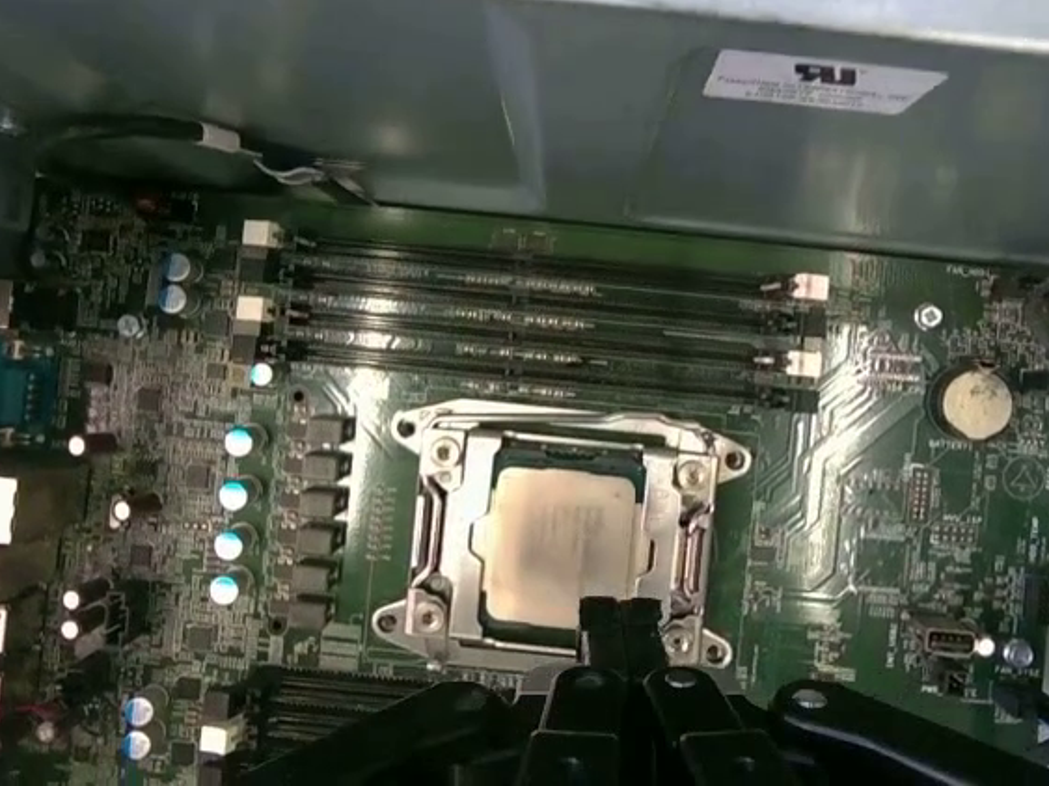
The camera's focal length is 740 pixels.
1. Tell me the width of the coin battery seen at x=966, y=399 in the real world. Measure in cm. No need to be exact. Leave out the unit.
2
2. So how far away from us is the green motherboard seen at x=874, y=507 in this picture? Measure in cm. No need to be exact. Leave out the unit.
21
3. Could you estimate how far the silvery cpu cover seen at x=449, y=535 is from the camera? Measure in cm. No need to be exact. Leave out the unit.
20
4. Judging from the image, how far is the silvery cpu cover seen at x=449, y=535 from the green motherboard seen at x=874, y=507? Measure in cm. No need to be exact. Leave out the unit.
12
